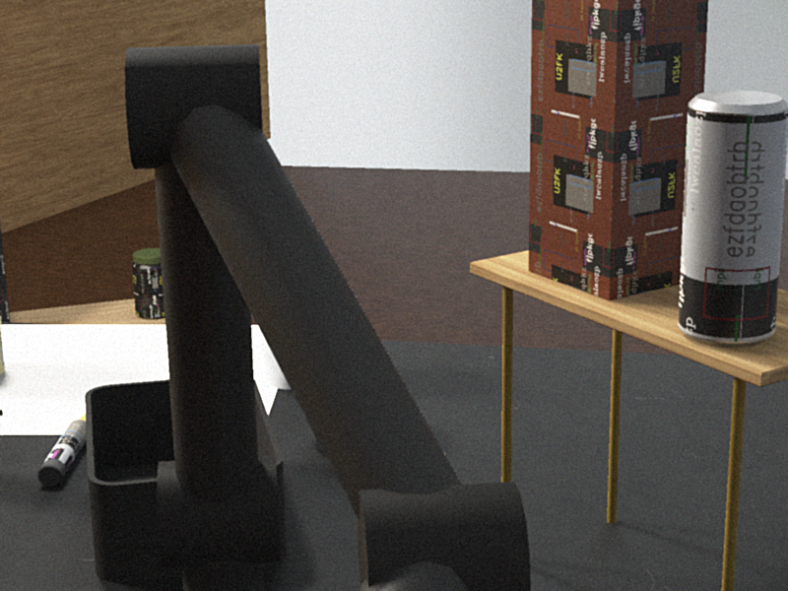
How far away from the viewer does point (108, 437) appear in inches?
45.99

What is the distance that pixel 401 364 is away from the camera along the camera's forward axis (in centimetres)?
140.2

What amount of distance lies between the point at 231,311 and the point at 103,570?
0.990 feet

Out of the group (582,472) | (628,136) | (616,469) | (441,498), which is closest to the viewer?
(441,498)

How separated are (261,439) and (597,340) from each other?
2853mm

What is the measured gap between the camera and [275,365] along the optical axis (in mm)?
1339

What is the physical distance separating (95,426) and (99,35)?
14.529 feet

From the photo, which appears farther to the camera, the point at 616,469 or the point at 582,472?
the point at 582,472

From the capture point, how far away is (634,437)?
122.7cm

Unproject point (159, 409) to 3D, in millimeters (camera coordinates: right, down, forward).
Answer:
(-185, 90, 1171)

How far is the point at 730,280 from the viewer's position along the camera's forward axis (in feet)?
2.617

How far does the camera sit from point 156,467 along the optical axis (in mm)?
1177

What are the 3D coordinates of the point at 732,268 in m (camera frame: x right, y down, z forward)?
(0.181, -0.015, 0.796)

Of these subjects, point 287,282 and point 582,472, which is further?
point 582,472

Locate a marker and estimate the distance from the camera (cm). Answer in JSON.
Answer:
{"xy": [63, 453], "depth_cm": 116.9}

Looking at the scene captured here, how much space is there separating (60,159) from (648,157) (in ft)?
15.078

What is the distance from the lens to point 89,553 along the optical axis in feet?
3.427

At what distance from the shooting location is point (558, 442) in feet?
4.000
